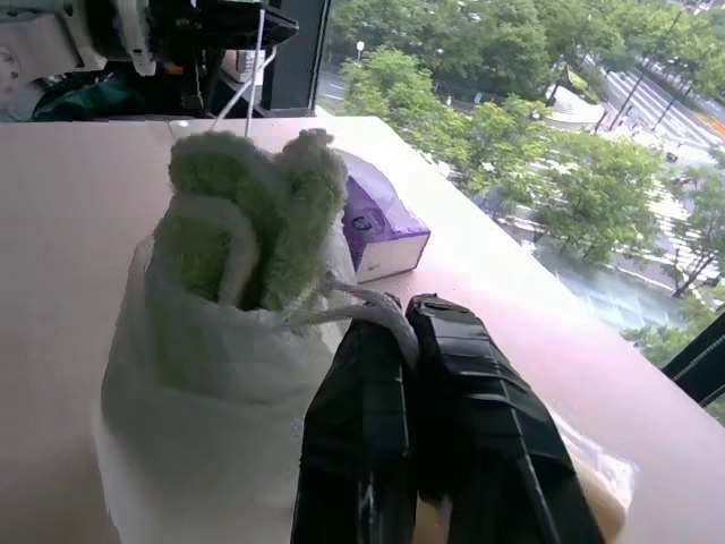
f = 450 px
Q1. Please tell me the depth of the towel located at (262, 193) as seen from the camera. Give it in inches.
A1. 4 in

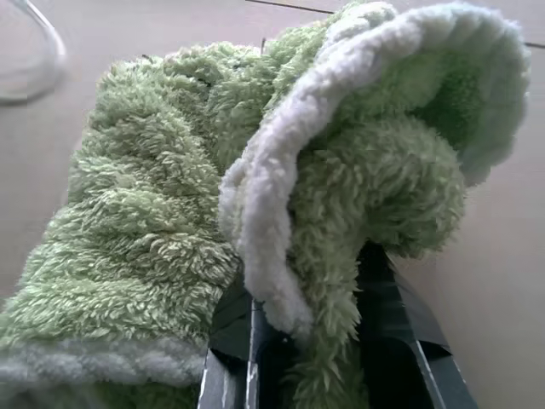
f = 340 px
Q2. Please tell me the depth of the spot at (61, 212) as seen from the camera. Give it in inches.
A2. 4 in

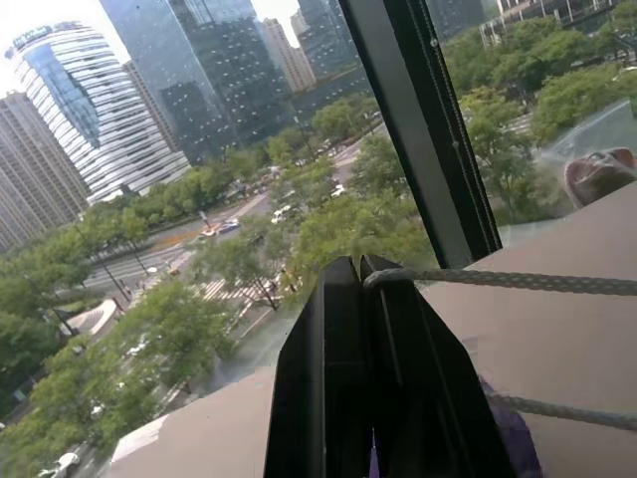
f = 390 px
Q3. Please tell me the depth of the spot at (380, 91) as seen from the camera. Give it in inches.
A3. 36 in

